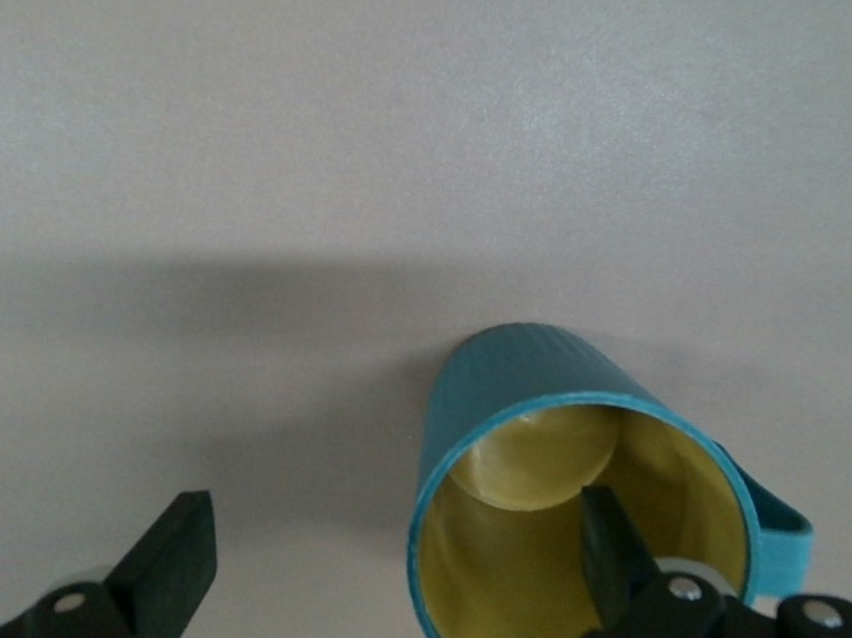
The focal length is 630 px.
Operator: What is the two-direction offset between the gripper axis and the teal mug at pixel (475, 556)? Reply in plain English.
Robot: The alignment correction needed for the teal mug at pixel (475, 556) in the tool frame is 23 millimetres to the right and 36 millimetres down.
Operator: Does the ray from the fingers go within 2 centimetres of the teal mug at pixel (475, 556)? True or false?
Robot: false
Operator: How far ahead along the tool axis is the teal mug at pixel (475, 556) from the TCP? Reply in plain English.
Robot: Along where the gripper points, the separation between its tips and the teal mug at pixel (475, 556) is 34 millimetres.
